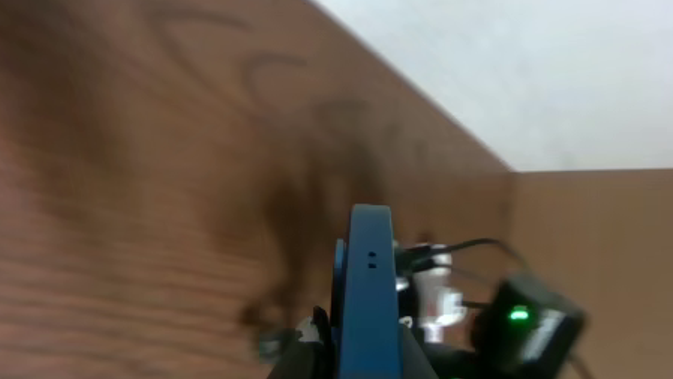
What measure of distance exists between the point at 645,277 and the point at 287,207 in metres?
0.735

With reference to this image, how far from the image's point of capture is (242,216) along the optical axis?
41.7 cm

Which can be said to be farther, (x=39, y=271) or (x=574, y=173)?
(x=574, y=173)

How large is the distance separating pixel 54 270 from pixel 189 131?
0.132 m

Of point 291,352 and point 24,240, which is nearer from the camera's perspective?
point 291,352

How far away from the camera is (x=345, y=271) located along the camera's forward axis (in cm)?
7.2

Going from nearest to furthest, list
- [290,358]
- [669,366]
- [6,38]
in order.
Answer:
[290,358]
[6,38]
[669,366]

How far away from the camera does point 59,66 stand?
0.296 meters

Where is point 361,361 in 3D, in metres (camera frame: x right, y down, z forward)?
(0.003, 0.022, 0.063)

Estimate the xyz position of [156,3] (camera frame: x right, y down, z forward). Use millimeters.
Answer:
(-128, -132, 348)

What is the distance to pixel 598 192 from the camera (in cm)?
93.8

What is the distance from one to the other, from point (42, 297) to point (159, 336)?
0.088m

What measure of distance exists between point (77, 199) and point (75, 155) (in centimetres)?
2.8

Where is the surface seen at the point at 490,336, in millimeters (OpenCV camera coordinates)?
(112, 106, 350)

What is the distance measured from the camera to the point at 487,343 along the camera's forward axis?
13.83 inches

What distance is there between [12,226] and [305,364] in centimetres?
26.7

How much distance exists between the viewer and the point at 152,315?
350 millimetres

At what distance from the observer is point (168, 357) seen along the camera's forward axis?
36.1 cm

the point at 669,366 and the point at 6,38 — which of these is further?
the point at 669,366

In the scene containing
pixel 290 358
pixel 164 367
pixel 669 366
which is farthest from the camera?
pixel 669 366

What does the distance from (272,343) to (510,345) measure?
0.182 meters

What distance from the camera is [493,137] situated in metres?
0.839

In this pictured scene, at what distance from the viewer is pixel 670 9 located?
0.415 m
